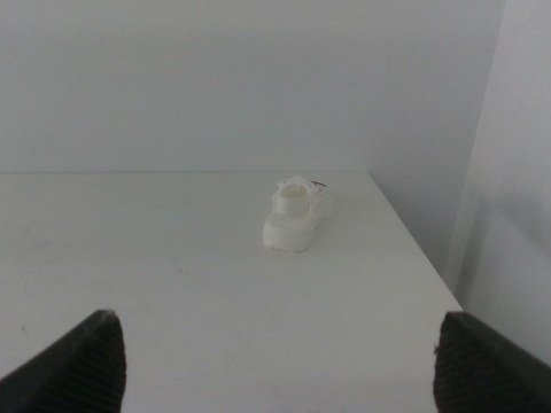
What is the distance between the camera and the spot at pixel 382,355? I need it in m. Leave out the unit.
0.370
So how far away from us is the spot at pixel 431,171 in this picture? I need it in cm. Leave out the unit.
69.8
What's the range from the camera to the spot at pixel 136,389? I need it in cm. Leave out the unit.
32.7
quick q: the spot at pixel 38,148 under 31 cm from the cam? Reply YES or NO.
NO
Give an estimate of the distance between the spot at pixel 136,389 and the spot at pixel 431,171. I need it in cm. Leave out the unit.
50.1
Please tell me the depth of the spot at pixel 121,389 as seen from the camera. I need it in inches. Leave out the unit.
4.3
